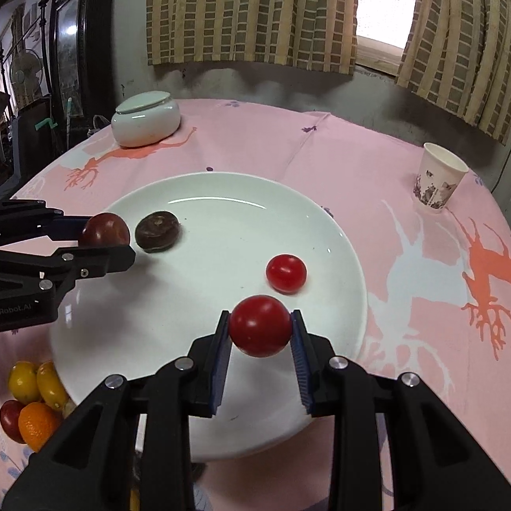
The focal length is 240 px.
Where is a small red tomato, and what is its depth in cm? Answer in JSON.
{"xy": [286, 273], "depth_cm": 17.7}
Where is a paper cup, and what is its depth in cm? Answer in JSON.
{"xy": [440, 177], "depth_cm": 23.4}
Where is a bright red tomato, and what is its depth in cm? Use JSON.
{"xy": [261, 325], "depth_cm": 10.0}
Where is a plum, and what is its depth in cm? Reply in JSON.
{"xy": [105, 231], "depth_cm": 13.1}
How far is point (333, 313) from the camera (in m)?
0.17
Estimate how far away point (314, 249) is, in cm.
21.0
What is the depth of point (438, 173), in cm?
23.5
